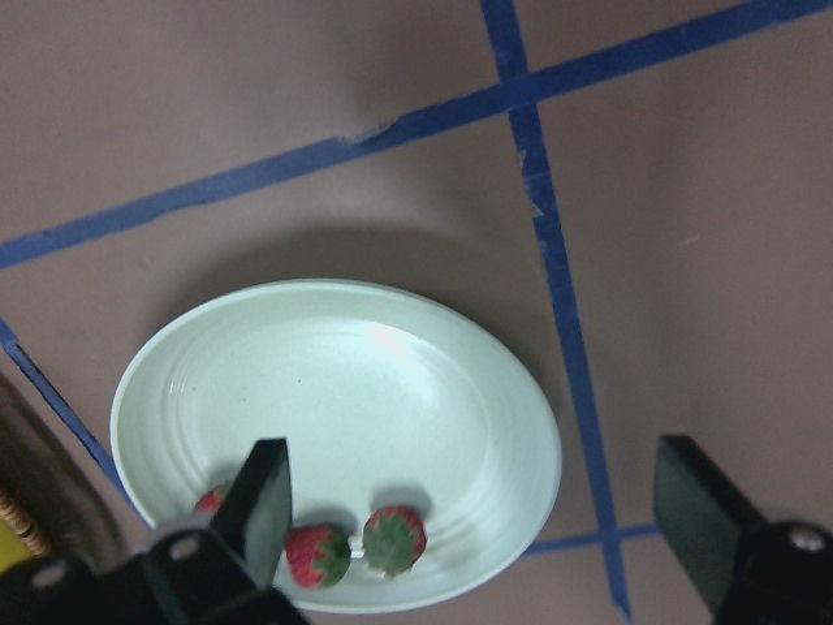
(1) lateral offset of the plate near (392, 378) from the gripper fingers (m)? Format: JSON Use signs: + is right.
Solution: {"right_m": -0.028}
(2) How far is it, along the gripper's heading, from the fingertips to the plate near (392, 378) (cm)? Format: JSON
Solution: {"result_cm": 9.9}
